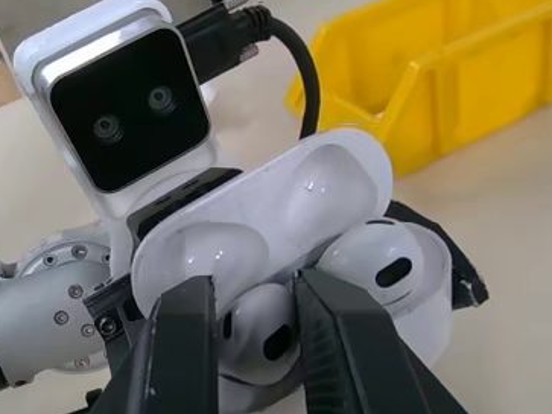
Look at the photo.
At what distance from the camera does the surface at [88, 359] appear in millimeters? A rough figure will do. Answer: 236 mm
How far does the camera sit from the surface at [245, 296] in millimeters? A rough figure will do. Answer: 106 mm
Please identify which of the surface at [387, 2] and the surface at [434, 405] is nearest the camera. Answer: the surface at [434, 405]
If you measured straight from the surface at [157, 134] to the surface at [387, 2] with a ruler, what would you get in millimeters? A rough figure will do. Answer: 337 mm
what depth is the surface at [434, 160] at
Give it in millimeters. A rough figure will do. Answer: 393 mm
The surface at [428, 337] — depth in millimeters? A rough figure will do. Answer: 122 mm
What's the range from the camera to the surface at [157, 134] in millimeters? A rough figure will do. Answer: 173 mm
